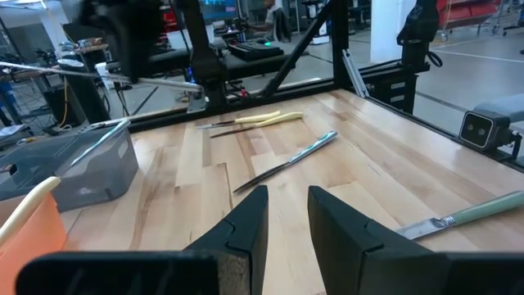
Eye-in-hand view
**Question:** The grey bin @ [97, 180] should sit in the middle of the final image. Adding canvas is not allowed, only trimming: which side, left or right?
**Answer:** right

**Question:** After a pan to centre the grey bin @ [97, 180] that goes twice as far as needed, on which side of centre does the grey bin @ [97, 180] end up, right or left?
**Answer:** right

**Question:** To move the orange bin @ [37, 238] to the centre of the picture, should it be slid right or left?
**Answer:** right

